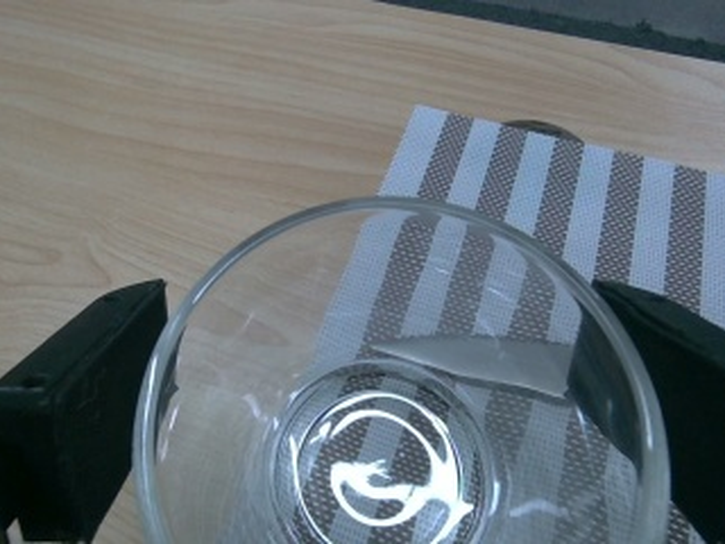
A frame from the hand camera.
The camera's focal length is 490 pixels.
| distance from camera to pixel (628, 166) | 19.9 centimetres. |
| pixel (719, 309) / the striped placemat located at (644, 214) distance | 4.1 centimetres. |
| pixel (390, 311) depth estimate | 16.2 centimetres. |
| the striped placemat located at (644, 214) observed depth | 18.8 centimetres. |
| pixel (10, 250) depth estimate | 18.3 centimetres. |
